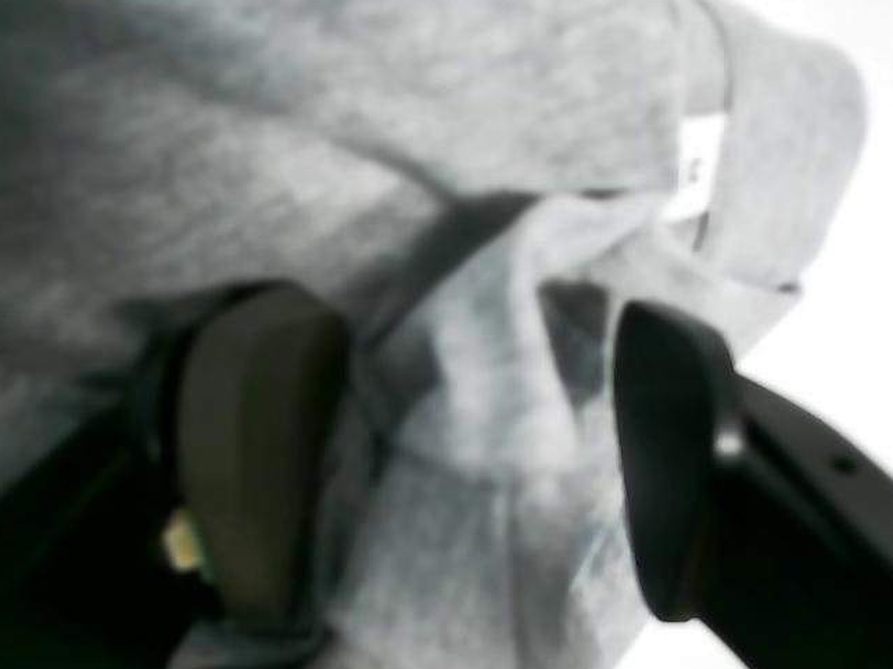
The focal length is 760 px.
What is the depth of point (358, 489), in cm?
10.7
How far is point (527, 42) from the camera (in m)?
0.10
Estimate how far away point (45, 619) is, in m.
0.07
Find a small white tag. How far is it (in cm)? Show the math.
Pixel: (700, 129)
Edges: (684, 220), (705, 115)
Size in the image = sqrt((705 - 684)**2 + (220 - 115)**2) = 107 px
Actual size ~ 1.5 cm
Distance from the camera = focal length * actual size / size in the image = 760 * 1.5 / 107 = 10.7 cm
